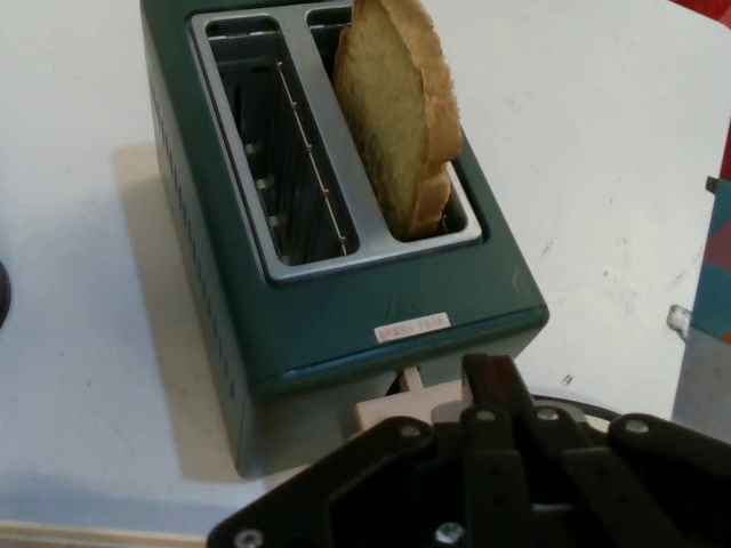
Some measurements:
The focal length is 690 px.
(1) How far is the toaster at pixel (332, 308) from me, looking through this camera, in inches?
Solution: 10
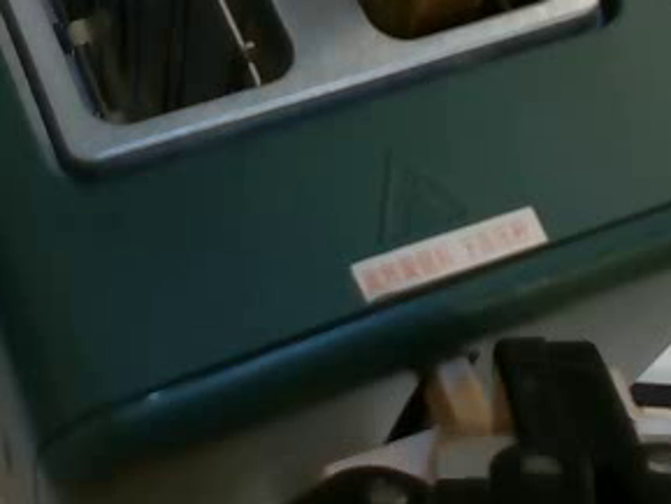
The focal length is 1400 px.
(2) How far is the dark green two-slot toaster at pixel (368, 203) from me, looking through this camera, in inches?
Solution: 8
